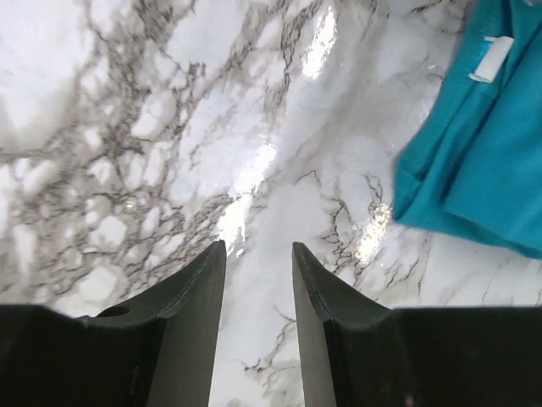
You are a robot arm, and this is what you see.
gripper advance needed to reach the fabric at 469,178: 2.3 in
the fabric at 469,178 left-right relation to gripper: right
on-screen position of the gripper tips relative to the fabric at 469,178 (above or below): below
